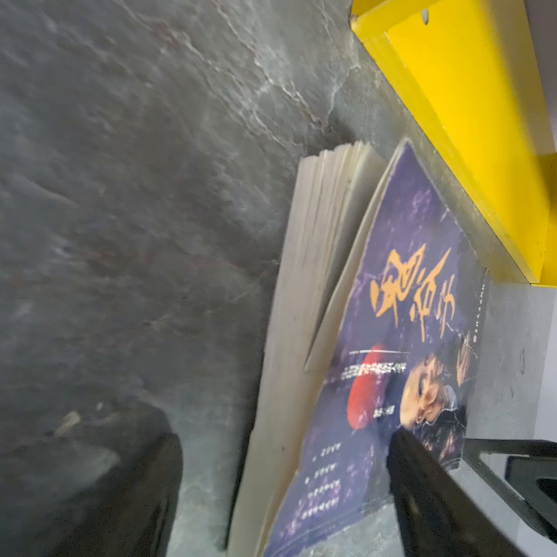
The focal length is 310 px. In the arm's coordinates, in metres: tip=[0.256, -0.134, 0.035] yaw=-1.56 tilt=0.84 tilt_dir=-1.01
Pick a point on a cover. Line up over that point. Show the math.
Cover: at (404, 360)
Where the gripper would land: (226, 421)
Offset right in the picture ~ 0.090 m
Offset up in the picture ~ 0.006 m
Picture right, in the arm's axes = (cos(yaw), sin(yaw)) = (cos(-1.56), sin(-1.56)) = (0.011, -1.000)
Picture up, in the arm's axes = (-sin(yaw), cos(yaw)) = (1.000, 0.011)
Move = offset right * picture right + offset up * picture up = 0.090 * (0.011, -1.000) + 0.006 * (1.000, 0.011) = (0.007, -0.090) m
Target = tip + move = (0.256, -0.134) + (0.007, -0.090) = (0.263, -0.224) m
Length of the move = sqrt(0.007**2 + (-0.090)**2) = 0.090 m
Lined up to begin with (within 0.02 m)? 0.090 >= 0.02, so no
